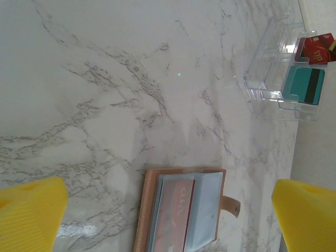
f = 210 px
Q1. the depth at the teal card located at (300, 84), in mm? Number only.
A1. 329

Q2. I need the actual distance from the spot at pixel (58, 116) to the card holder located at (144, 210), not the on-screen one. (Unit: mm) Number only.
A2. 113

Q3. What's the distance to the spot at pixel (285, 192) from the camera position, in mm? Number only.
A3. 85

